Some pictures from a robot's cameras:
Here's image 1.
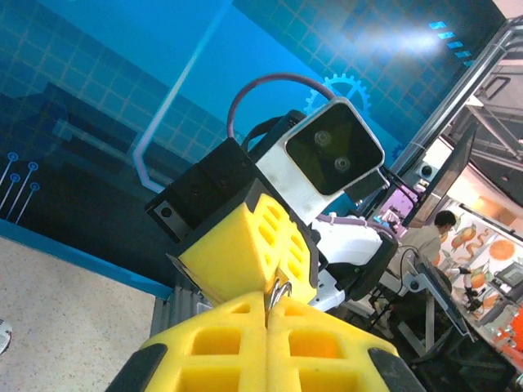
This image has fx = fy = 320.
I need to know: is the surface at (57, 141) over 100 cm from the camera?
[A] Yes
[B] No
[B] No
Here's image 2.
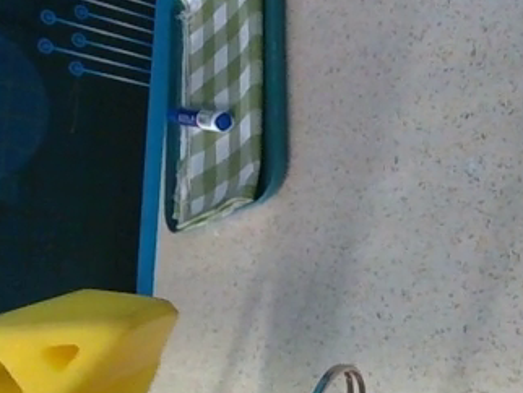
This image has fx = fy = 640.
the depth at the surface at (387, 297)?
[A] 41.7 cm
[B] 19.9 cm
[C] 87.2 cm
[A] 41.7 cm
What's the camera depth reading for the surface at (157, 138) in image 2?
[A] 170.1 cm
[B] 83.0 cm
[B] 83.0 cm
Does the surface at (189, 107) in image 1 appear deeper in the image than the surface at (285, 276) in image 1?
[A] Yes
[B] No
[A] Yes
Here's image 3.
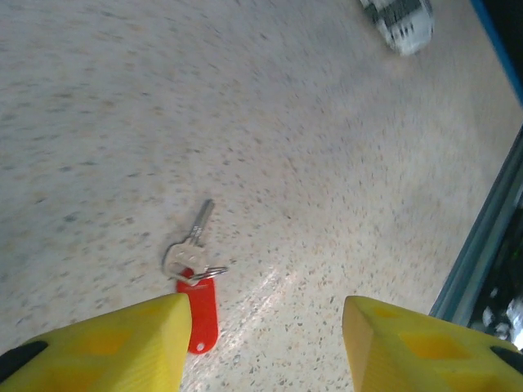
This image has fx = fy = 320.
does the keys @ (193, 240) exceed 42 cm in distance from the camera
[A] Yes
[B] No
[B] No
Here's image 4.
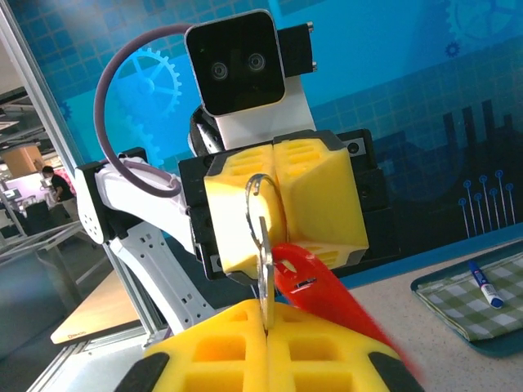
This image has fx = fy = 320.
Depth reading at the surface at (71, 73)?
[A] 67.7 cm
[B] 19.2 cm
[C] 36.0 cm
[A] 67.7 cm
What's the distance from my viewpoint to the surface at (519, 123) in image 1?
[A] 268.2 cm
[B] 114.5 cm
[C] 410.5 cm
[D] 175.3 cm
[C] 410.5 cm
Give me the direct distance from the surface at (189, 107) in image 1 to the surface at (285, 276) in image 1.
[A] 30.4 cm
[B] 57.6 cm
[B] 57.6 cm
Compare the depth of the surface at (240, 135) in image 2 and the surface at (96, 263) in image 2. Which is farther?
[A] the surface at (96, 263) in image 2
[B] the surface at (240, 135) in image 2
[A] the surface at (96, 263) in image 2
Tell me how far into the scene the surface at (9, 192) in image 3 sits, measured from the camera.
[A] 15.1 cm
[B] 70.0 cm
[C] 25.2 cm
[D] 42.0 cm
[A] 15.1 cm
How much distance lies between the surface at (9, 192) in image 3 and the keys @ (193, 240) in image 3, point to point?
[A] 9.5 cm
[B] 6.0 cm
[A] 9.5 cm
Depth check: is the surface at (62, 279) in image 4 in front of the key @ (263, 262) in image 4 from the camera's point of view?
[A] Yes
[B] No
[B] No
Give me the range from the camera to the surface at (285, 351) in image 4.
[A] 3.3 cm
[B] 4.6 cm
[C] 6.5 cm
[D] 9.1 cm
[C] 6.5 cm
